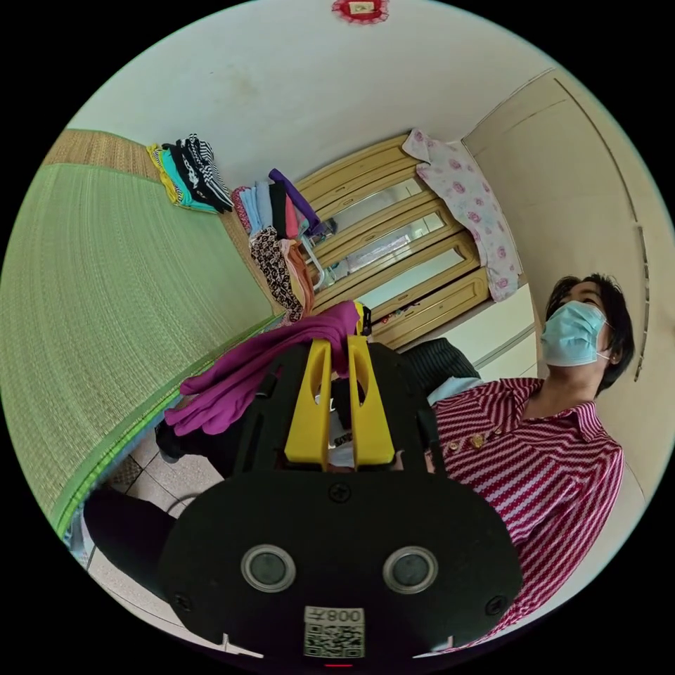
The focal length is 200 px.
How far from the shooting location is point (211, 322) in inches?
24.90

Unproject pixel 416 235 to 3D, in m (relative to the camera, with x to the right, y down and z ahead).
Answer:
(0.883, -1.272, 2.005)

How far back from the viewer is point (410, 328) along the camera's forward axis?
2250 millimetres

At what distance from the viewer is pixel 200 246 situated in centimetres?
72.5

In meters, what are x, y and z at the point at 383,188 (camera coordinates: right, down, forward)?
(0.472, -1.729, 1.757)

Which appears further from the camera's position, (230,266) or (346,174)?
(346,174)

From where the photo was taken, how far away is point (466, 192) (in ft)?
5.270

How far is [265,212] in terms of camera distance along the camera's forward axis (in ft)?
4.376

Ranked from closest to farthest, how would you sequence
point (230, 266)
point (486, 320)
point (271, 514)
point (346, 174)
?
point (271, 514), point (230, 266), point (346, 174), point (486, 320)

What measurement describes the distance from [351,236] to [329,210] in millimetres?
383

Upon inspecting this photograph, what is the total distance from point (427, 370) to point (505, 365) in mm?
2059

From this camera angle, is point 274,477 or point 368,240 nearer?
point 274,477

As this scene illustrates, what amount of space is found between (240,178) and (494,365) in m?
3.666

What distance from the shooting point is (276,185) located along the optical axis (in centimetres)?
133.0

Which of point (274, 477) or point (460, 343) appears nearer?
point (274, 477)

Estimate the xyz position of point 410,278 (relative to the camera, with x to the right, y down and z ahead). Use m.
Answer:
(0.806, -0.762, 2.143)

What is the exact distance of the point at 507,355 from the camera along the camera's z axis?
225.8 centimetres

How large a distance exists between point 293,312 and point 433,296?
1614 millimetres

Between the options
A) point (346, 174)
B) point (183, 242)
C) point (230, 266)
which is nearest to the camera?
point (183, 242)

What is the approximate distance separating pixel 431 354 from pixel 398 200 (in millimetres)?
1763

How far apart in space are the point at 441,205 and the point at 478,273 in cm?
90.2

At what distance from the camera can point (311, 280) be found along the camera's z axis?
2.011m

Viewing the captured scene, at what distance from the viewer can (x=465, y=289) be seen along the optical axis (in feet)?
6.752
